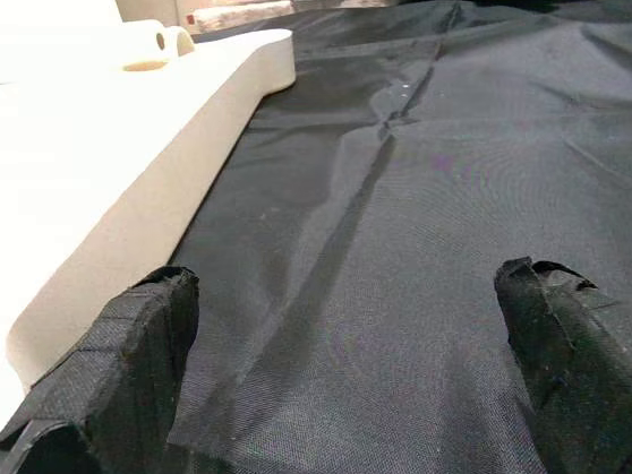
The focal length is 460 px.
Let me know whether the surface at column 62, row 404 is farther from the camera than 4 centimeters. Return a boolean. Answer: true
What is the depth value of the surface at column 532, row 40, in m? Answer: 0.361 meters, roughly.
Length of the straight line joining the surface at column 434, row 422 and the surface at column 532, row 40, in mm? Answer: Roughly 348 millimeters in a straight line.
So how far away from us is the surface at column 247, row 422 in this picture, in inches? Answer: It's 4.7 inches away.
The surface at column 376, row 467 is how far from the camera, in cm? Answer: Around 10.7 centimeters.
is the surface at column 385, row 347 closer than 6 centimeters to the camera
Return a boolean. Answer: false
